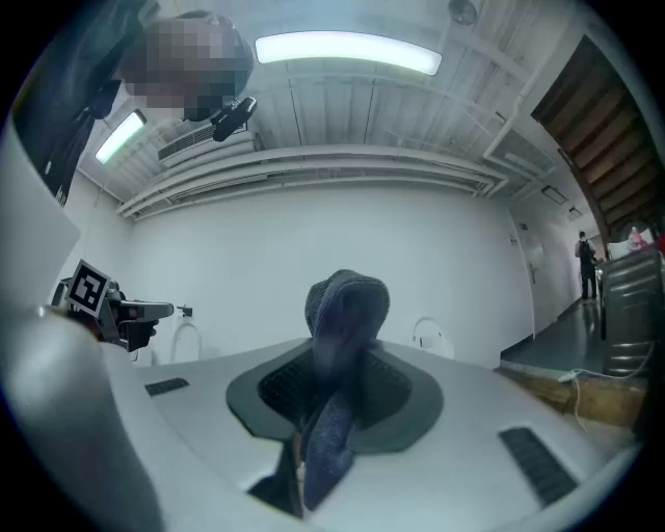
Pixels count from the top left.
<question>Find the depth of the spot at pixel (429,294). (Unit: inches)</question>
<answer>54.6</answer>
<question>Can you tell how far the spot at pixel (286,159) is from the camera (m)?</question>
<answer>1.433</answer>
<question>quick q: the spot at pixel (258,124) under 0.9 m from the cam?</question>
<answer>No.</answer>
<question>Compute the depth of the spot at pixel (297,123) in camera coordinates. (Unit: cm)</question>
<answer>131.2</answer>
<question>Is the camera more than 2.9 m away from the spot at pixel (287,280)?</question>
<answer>No.</answer>
